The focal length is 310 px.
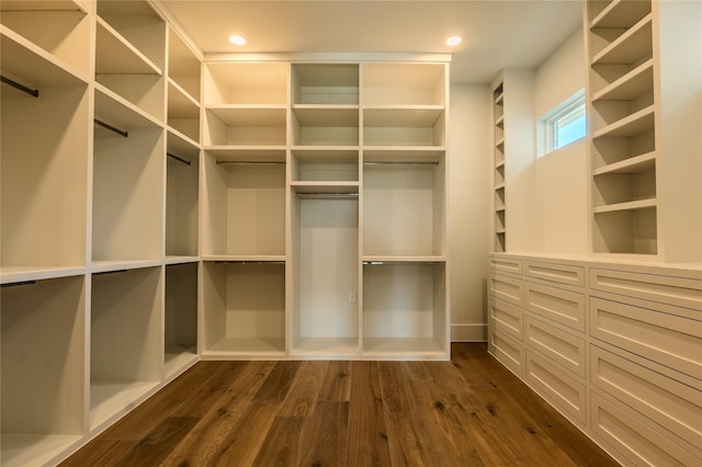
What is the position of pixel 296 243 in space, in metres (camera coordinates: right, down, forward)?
(-0.49, 0.09, 2.84)

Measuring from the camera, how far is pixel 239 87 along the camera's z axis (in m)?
3.05

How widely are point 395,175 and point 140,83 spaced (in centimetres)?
214

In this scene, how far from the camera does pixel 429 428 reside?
1.65 m

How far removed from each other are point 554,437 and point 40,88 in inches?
120

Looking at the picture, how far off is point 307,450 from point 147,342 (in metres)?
1.34

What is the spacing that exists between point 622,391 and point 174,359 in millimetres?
2901

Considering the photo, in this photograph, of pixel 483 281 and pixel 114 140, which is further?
pixel 483 281

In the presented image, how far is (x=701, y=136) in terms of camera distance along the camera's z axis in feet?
4.82

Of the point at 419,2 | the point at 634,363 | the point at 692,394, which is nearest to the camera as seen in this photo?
the point at 692,394

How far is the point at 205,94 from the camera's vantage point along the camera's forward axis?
2656 millimetres

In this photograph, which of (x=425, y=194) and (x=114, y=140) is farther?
(x=425, y=194)

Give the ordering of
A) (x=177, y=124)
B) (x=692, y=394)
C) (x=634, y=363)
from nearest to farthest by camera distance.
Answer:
1. (x=692, y=394)
2. (x=634, y=363)
3. (x=177, y=124)

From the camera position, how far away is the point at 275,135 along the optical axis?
306 centimetres

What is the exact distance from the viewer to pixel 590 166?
1896mm

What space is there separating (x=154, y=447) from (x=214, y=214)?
1805 mm

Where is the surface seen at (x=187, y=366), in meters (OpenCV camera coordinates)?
(-1.28, 1.04, 2.43)

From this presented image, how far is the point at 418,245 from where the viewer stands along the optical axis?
307cm

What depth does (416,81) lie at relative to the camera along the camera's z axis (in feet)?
9.64

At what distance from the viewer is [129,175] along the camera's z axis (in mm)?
2098

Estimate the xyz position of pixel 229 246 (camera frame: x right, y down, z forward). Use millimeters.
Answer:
(-1196, 125, 3072)

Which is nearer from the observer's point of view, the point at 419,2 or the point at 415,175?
the point at 419,2

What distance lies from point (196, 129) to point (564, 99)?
3.17m
